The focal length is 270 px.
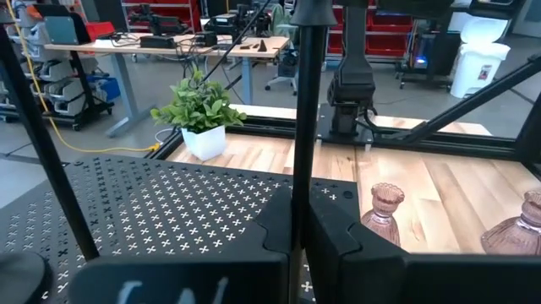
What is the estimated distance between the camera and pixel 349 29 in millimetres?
544

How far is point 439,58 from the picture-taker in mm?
3424

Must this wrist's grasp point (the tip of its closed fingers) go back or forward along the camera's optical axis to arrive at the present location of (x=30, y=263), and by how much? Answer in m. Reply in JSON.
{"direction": "forward", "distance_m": 0.077}

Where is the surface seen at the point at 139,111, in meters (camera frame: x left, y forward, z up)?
(1.353, 2.776, 0.435)

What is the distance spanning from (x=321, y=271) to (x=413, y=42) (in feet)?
14.69

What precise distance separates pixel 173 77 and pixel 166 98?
84.7cm

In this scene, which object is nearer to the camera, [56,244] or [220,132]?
[56,244]

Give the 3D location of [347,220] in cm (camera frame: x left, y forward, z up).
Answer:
(-2.0, 7.5, -1.8)

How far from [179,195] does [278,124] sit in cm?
45.0

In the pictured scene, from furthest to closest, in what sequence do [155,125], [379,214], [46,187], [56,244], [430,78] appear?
[430,78]
[155,125]
[379,214]
[46,187]
[56,244]

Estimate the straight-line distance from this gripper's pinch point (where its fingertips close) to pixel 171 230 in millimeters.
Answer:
156

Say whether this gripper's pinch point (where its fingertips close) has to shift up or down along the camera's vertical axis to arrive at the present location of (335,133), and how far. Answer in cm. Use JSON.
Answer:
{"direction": "up", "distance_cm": 6.8}

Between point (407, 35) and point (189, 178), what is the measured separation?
15.157 feet

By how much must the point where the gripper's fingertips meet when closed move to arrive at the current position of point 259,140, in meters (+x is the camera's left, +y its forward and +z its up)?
(0.040, 0.526, 0.051)

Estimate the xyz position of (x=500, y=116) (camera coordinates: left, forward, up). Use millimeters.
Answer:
(-2316, 2758, 392)

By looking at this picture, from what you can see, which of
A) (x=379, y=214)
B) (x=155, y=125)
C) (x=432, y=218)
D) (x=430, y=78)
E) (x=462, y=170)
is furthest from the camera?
(x=430, y=78)

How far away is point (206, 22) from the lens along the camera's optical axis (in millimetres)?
2283

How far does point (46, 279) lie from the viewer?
0.18 meters

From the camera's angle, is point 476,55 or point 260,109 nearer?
point 260,109

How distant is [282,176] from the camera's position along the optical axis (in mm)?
287

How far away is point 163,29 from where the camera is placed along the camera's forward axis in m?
2.13

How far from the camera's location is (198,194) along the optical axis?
26.5 cm

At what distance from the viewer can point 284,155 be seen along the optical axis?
1.899 feet

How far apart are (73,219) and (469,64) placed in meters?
3.90

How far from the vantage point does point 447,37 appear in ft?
10.77

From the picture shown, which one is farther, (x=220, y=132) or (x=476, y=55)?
(x=476, y=55)

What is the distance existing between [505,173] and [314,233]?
622 millimetres
